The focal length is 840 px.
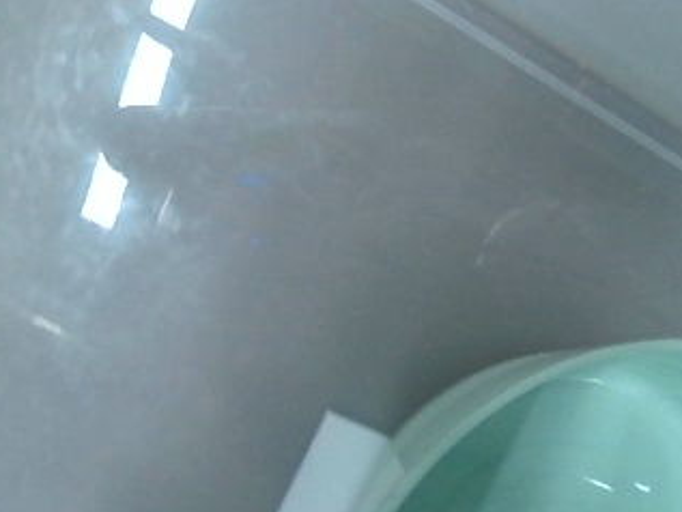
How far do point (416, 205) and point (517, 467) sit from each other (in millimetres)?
66

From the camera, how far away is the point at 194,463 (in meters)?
0.185

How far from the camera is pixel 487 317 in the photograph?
18.6cm

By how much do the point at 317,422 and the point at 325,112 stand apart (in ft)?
0.221

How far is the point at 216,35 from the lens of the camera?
0.566 ft

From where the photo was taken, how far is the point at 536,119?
0.179 meters

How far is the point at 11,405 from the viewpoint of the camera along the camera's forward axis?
0.595 ft

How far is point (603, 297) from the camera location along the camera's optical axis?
0.187 m

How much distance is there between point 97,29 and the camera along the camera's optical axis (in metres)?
0.171

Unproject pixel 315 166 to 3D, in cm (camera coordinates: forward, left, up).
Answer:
(17.8, 0.5, 1.8)

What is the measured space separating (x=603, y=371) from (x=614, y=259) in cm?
2.5

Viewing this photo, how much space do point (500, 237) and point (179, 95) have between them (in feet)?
0.240

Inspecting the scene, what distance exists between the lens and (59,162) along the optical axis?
0.174 meters

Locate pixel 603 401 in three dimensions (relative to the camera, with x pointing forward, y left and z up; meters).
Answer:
(0.187, -0.061, -0.034)

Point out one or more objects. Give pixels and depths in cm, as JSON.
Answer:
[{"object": "white label", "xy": [323, 489], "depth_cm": 18.9}]
